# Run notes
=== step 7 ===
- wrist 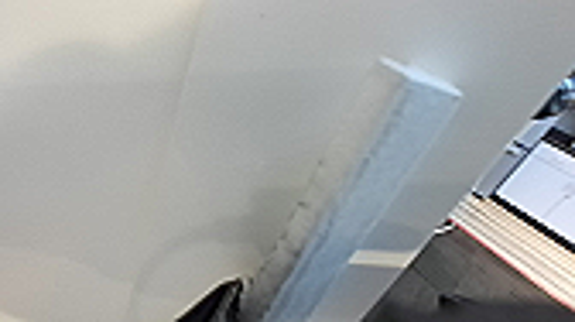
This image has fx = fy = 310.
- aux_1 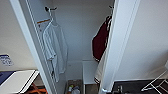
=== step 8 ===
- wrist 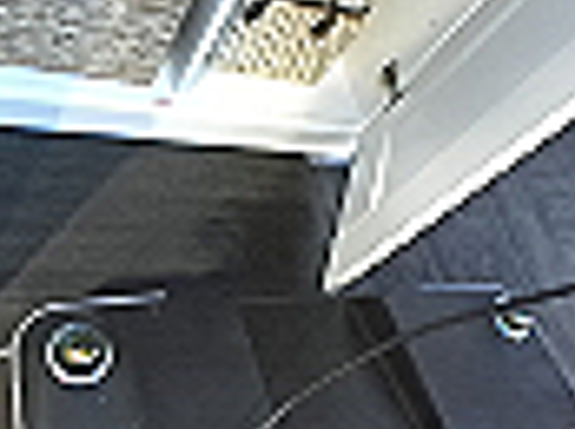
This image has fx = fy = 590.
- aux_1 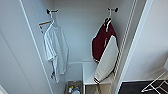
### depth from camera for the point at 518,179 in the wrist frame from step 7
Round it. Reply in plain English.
Its depth is about 10 feet.

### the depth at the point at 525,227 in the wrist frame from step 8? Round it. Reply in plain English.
It's roughly 5 feet from the lens.

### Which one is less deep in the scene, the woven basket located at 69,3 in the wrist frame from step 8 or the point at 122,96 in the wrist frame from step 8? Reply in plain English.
Pretty sure it's the woven basket located at 69,3 in the wrist frame from step 8.

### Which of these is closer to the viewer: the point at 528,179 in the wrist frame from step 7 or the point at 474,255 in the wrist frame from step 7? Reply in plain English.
The point at 474,255 in the wrist frame from step 7 sits closer.

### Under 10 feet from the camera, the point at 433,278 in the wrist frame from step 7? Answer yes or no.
Yes

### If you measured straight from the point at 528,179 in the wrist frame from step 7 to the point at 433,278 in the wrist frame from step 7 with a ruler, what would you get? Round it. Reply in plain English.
About 7 feet apart.

